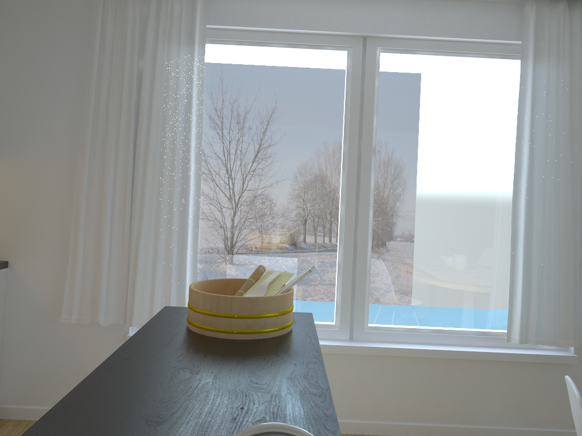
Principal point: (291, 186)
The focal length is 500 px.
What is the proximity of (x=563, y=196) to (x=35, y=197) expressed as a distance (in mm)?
3203

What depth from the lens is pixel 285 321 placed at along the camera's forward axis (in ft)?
5.63

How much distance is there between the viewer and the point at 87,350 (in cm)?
306

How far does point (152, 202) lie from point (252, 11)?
1.33 m

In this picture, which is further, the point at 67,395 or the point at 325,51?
the point at 325,51

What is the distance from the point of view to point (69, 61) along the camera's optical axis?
122 inches

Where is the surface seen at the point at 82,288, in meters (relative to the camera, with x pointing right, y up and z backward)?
(-1.24, -0.61, -2.99)

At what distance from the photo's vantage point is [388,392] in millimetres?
3074

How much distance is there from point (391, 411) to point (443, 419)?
0.32 m

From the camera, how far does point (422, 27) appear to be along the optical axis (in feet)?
10.3

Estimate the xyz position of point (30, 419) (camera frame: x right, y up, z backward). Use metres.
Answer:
(-1.57, -1.41, -3.04)

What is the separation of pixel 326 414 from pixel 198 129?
2254 mm

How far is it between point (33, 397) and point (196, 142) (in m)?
1.83

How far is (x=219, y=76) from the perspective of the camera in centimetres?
320

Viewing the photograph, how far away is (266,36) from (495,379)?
256cm

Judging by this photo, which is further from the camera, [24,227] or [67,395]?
[24,227]

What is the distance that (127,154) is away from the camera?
3.02 meters

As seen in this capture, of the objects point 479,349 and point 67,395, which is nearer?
point 67,395

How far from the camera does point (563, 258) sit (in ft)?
9.84

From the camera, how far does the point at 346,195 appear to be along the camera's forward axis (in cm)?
316

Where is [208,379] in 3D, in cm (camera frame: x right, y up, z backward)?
(-21, -48, -126)
